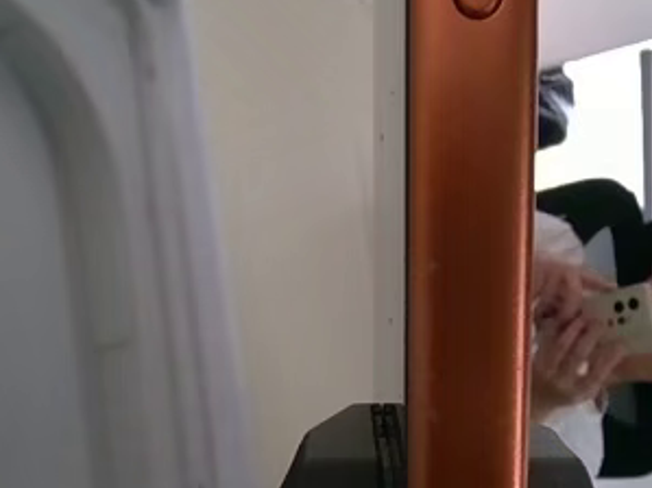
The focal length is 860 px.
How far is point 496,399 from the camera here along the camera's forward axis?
2.41 inches

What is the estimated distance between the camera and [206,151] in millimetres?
219

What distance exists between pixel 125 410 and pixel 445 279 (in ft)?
0.463

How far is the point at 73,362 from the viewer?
0.178 meters

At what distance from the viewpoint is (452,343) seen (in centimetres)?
6.2

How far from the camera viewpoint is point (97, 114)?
7.54 inches

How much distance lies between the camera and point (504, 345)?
0.203 ft

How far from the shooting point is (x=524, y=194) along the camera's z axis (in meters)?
0.064

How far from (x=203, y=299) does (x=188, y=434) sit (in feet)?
0.107

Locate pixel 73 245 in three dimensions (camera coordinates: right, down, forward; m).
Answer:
(-0.054, 0.001, 0.185)

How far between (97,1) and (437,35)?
0.500ft

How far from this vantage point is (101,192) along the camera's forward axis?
7.64 inches

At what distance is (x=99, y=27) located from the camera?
19.8 centimetres

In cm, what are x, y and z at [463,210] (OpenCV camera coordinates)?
(1.0, -0.2, 6.3)

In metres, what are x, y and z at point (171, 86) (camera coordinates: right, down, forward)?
(-0.037, -0.038, 0.215)
